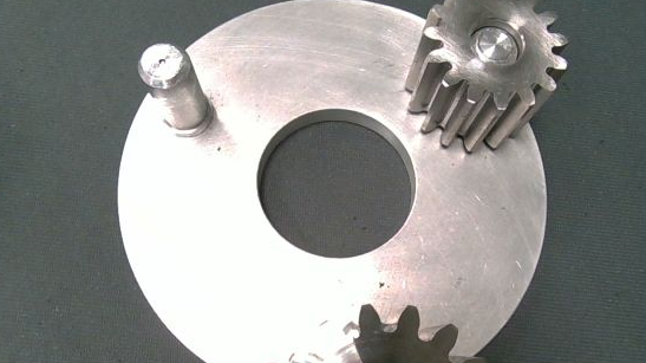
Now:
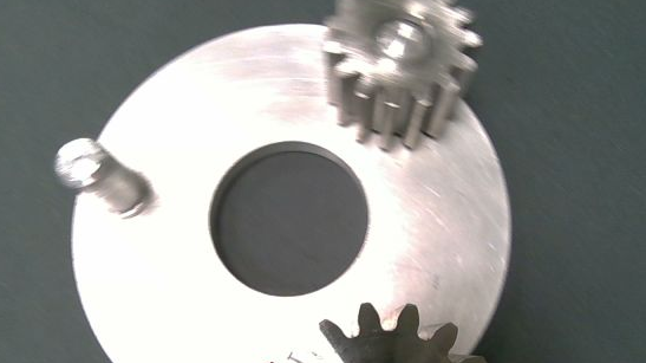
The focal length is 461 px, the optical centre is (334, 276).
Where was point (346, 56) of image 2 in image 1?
[442, 45]
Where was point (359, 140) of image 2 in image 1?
[423, 130]
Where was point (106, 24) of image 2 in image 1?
out of view
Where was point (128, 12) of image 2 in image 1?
out of view
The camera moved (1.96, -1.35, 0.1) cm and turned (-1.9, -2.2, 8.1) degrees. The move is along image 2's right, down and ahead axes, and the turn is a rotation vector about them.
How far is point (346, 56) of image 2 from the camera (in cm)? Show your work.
In image 1: (442, 45)
Lens distortion: small
Corrected for the turn = (442, 45) rotated by (1.9, 2.2, -8.1) degrees = (427, 9)
Disparity in x = 427 − 346 = 81 px
Pixels from centre = 427 − 334 = 93 px
Depth = (focal length × move right − pixels from centre × move ahead) / disparity = (461 × 1.96 − 93 × 0.1) / 81 = (903.56 − 9.3) / 81 = 894.26 / 81 = 11.0 cm
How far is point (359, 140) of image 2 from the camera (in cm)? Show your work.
In image 1: (423, 130)
Lens distortion: small
Corrected for the turn = (423, 130) rotated by (1.9, 2.2, -8.1) degrees = (420, 99)
Disparity in x = 420 − 359 = 61 px
Pixels from centre = 420 − 334 = 86 px
Depth = (focal length × move right − pixels from centre × move ahead) / disparity = (461 × 1.96 − 86 × 0.1) / 61 = (903.56 − 8.6) / 61 = 894.96 / 61 = 14.7 cm
